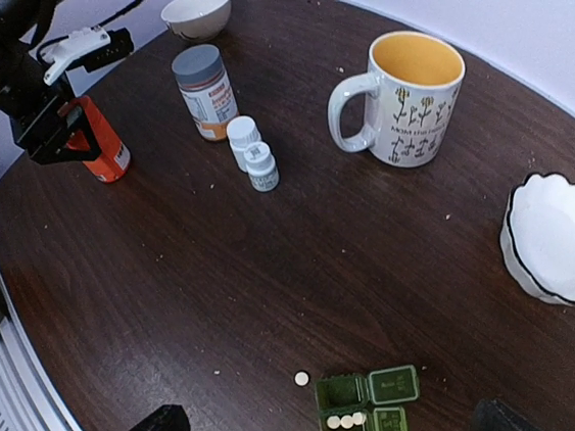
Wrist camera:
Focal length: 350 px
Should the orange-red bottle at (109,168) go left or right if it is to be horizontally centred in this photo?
Right
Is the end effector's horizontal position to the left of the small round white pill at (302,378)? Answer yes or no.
No
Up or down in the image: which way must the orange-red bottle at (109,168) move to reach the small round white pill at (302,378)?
Down
